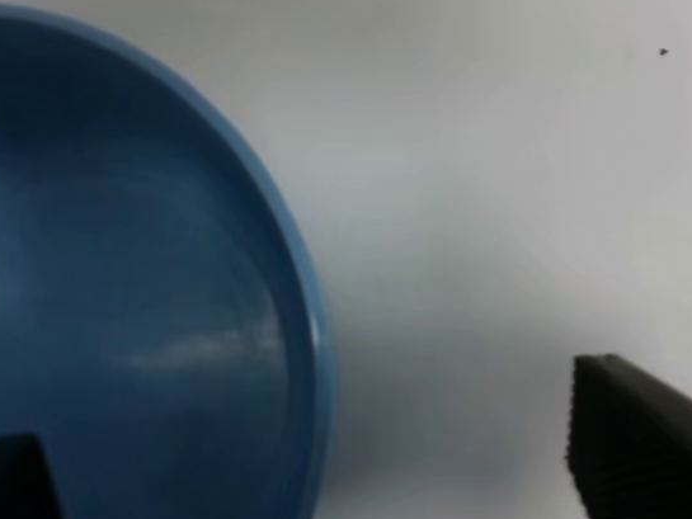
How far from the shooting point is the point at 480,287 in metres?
0.168

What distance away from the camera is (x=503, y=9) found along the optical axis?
17.7 centimetres

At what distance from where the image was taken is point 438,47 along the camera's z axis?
0.582ft

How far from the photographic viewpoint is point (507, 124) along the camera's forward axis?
173 millimetres

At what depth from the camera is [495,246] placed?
16.9 cm

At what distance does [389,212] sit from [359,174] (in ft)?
0.037

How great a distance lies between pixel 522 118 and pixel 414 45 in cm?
3.0

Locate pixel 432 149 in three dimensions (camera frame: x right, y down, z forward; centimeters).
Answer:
(2.0, -2.5, 17.4)

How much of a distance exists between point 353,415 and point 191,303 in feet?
0.148

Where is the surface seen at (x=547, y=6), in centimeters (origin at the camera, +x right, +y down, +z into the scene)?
(4.6, -5.7, 17.7)

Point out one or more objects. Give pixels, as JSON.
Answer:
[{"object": "bowl", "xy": [125, 324]}]

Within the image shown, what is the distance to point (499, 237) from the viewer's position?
16.9 centimetres

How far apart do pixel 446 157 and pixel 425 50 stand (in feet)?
0.085

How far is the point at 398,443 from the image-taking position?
0.539 ft

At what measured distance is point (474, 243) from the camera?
17.0 cm
